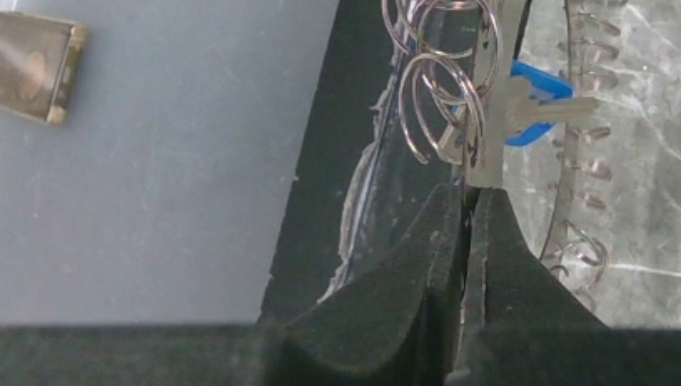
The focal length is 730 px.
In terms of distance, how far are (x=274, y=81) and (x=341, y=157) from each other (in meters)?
0.075

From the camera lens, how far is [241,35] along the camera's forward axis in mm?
466

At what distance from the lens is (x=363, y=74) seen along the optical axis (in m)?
0.392

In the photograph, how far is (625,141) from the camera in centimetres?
29.3

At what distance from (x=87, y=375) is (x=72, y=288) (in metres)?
0.546

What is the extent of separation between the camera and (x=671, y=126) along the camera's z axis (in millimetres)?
279

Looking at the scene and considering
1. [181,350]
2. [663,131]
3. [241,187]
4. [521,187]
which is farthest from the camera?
[241,187]

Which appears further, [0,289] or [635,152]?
[0,289]

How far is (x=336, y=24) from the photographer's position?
410 millimetres

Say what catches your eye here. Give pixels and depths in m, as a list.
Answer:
- blue tag (536, 89): 0.158 m

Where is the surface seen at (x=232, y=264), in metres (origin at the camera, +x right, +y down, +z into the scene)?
(-0.059, 0.040, 0.445)

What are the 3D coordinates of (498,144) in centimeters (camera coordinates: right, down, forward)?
(3.1, -0.9, 13.9)

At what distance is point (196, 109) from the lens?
486 mm

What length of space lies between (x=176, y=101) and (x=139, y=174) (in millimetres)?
56

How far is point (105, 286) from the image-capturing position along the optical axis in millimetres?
527

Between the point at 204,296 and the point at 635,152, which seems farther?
the point at 204,296

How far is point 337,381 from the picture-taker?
45mm

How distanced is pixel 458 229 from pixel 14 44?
60.5 centimetres
